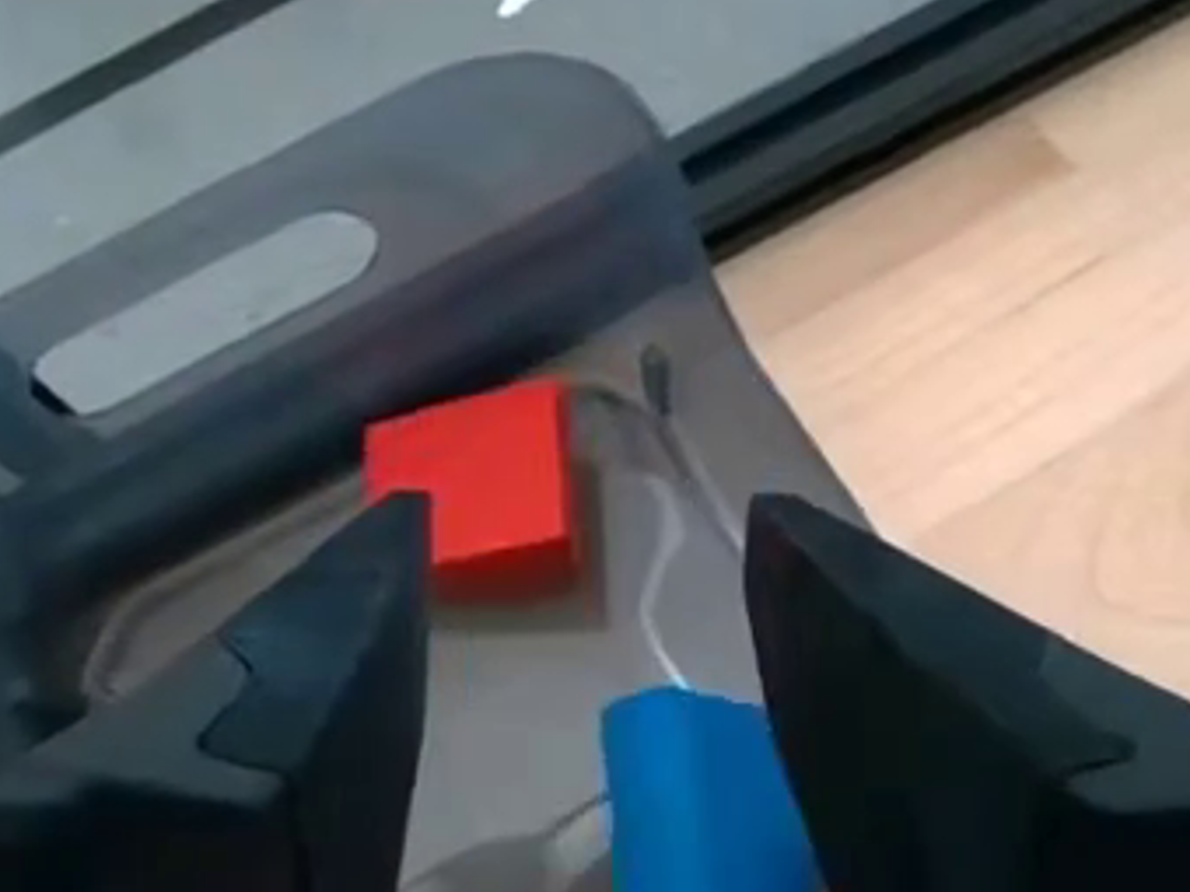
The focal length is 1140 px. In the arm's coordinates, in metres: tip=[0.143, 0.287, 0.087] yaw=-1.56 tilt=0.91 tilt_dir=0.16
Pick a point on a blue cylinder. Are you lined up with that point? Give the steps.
Blue cylinder: at (701, 809)
Going straight down, the gripper lands at: (640, 723)
Gap right in the image ≈ 0.008 m
Gap up in the image ≈ -0.012 m
Image right, in the arm's axes = (cos(yaw), sin(yaw)) = (cos(-1.56), sin(-1.56)) = (0.011, -1.000)
Image up, in the arm's axes = (-sin(yaw), cos(yaw)) = (1.000, 0.011)
Move = gap right × image right + gap up × image up = 0.008 × (0.011, -1.000) + (-0.012) × (1.000, 0.011) = (-0.012, -0.008) m
Target = tip + move = (0.143, 0.287) + (-0.012, -0.008) = (0.131, 0.279) m
Distance to move = √((-0.012)² + (-0.008)²) = 0.014 m
Lined up (within 0.02 m)? 0.014 < 0.02, so yes
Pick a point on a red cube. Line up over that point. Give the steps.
Red cube: at (481, 484)
Going straight down, the gripper lands at: (640, 723)
Gap right in the image ≈ -0.024 m
Gap up in the image ≈ 0.042 m
Image right, in the arm's axes = (cos(yaw), sin(yaw)) = (cos(-1.56), sin(-1.56)) = (0.011, -1.000)
Image up, in the arm's axes = (-sin(yaw), cos(yaw)) = (1.000, 0.011)
Move = gap right × image right + gap up × image up = -0.024 × (0.011, -1.000) + 0.042 × (1.000, 0.011) = (0.042, 0.024) m
Target = tip + move = (0.143, 0.287) + (0.042, 0.024) = (0.185, 0.311) m
Distance to move = √(0.042² + 0.024²) = 0.048 m
Lined up to begin with (within 0.02 m)? 0.048 ≥ 0.02, so no
